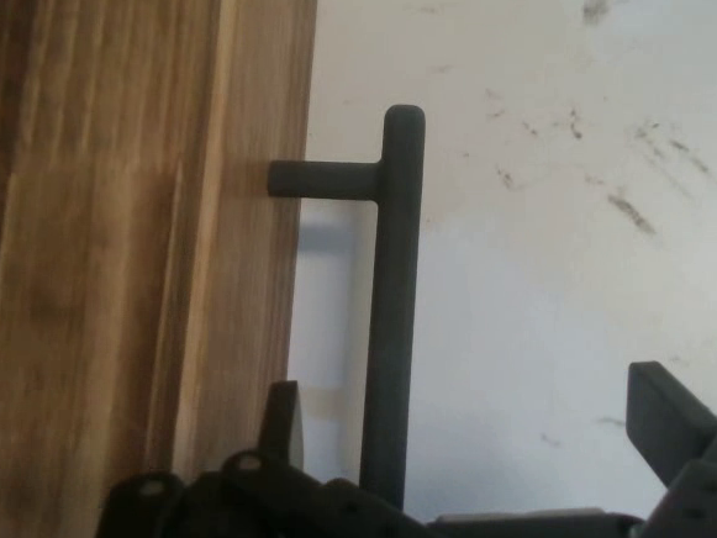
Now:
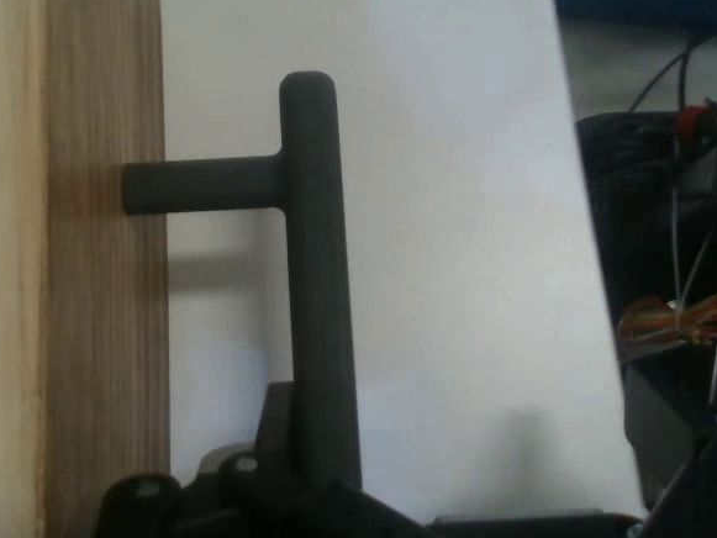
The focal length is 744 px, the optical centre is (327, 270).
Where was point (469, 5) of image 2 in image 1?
out of view
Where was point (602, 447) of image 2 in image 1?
out of view
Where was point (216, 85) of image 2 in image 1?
out of view
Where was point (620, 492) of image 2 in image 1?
out of view
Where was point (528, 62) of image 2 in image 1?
out of view
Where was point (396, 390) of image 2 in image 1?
out of view
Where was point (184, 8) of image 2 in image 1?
out of view
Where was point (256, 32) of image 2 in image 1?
out of view
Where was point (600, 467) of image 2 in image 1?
out of view
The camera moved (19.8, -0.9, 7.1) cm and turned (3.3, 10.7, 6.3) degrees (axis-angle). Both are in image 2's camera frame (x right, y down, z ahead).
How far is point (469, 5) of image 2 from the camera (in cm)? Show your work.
Match in image 1: out of view, so can't triangulate
Depth ≈ 28.0 cm
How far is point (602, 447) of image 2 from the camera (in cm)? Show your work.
Match in image 1: out of view, so can't triangulate
Depth ≈ 24.6 cm
